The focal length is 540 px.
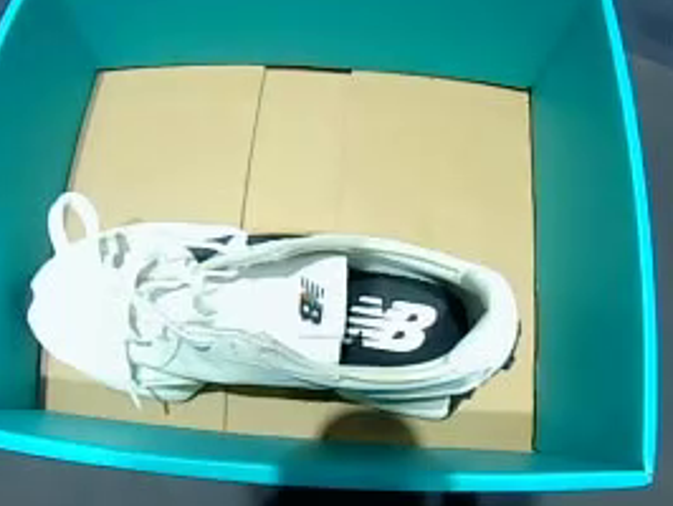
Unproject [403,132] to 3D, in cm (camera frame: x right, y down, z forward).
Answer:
(4.8, -9.0, 39.2)

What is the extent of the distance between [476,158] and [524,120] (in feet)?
0.19

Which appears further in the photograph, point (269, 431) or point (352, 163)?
point (352, 163)

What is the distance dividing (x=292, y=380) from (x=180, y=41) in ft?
0.89

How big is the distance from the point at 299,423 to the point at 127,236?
0.16 metres

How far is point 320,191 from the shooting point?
377mm

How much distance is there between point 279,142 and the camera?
386 mm

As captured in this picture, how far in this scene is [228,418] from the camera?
32.9 centimetres

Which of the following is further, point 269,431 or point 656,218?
point 656,218

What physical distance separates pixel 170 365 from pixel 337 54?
0.25 metres

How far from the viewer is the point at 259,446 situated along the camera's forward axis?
256 millimetres

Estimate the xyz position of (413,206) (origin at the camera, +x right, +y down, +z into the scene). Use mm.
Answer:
(54, -34, 376)

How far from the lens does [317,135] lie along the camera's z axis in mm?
389

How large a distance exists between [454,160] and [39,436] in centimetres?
32.1

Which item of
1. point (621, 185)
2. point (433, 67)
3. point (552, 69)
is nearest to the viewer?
point (621, 185)

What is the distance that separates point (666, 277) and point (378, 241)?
0.884 feet

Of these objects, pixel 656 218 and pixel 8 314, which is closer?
pixel 8 314

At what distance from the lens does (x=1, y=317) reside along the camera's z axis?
289 mm

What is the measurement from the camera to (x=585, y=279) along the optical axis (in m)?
0.29

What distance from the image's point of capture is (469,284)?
25.4cm

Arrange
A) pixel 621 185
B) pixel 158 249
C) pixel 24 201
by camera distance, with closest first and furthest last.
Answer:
pixel 621 185
pixel 158 249
pixel 24 201

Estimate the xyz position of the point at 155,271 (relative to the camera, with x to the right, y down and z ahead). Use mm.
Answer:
(-95, 7, 272)

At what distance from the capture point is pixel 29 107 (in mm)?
305
